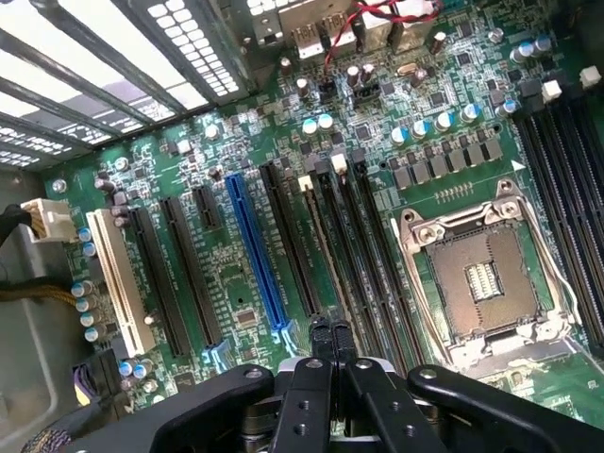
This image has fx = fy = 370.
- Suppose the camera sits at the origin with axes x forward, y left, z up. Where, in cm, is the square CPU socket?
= (20.6, -10.3, -3.2)
